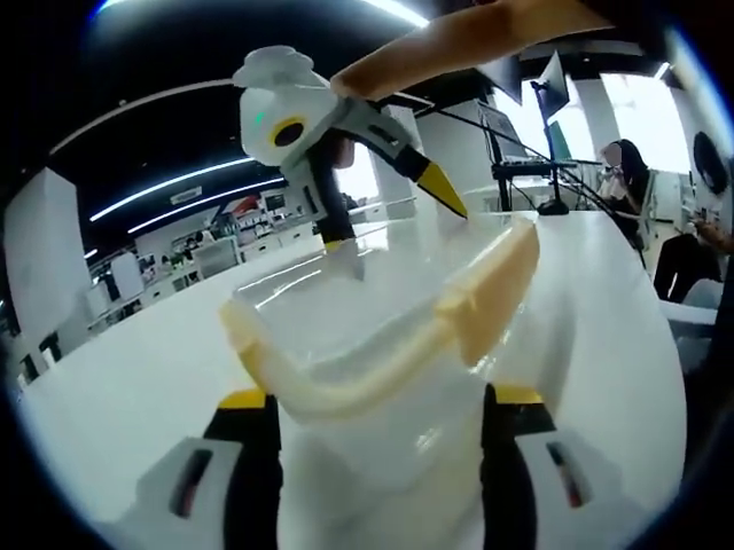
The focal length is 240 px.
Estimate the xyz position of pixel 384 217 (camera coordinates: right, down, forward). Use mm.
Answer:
(179, -756, 3224)

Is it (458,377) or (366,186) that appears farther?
(366,186)

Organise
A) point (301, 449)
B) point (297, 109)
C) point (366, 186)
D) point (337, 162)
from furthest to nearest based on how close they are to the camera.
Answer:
point (366, 186) → point (337, 162) → point (297, 109) → point (301, 449)

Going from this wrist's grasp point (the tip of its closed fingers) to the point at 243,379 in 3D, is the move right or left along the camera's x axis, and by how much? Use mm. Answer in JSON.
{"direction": "left", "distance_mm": 112}

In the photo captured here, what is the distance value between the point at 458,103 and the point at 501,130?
14.755 feet

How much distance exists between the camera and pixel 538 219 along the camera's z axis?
470 mm

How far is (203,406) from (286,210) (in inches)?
215.26

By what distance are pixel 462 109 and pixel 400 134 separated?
5.147 meters

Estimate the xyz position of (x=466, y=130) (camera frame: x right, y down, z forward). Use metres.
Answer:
(1.878, -2.838, 3.942)

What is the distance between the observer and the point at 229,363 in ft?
0.686

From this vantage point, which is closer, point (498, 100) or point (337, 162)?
point (337, 162)

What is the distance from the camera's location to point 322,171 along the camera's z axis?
199 millimetres

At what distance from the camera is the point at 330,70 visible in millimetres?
2270

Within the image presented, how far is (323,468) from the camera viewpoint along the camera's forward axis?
3.64 inches

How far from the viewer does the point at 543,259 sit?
260 mm

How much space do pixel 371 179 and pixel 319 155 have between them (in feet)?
16.612

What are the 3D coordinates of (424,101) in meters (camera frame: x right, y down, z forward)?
(1.031, -3.317, 3.748)

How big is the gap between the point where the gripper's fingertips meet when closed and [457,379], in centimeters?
5.9

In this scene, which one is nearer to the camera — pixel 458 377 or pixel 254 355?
pixel 254 355

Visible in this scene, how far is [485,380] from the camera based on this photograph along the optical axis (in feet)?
0.409

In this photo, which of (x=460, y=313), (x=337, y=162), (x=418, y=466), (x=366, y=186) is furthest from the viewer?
(x=366, y=186)

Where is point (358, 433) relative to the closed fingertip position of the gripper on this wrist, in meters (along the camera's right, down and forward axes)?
(-0.005, 0.039, -0.011)

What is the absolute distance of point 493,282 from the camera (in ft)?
0.249

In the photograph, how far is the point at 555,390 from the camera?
0.095m

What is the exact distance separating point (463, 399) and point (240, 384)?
0.584 ft

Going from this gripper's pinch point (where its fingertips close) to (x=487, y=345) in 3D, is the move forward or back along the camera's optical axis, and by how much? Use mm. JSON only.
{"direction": "back", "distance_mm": 52}

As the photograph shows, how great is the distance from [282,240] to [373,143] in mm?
2411
